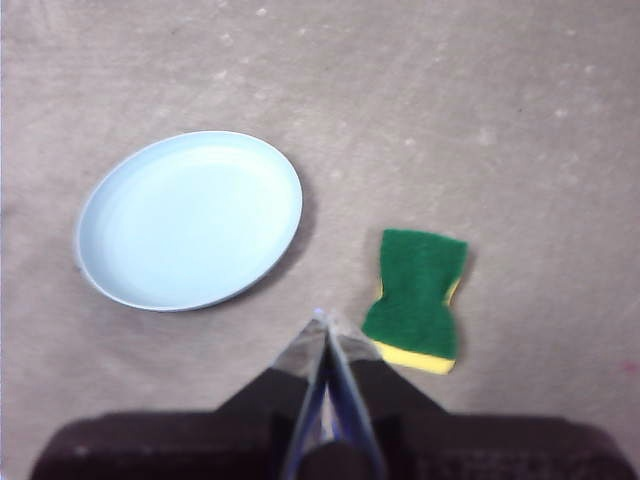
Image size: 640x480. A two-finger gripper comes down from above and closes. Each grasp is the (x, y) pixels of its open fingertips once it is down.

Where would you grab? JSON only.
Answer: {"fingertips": [[363, 293], [463, 313]]}

